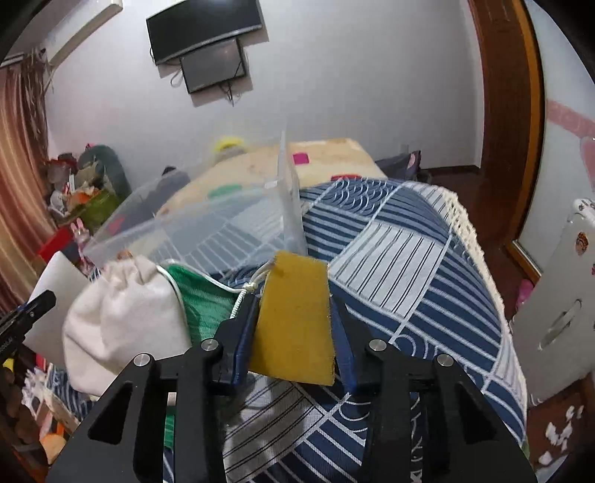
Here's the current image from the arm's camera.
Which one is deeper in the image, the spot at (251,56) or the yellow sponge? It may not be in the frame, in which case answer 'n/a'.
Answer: The spot at (251,56)
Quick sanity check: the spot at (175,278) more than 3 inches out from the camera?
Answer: Yes
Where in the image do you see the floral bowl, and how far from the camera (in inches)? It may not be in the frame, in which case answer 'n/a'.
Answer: n/a
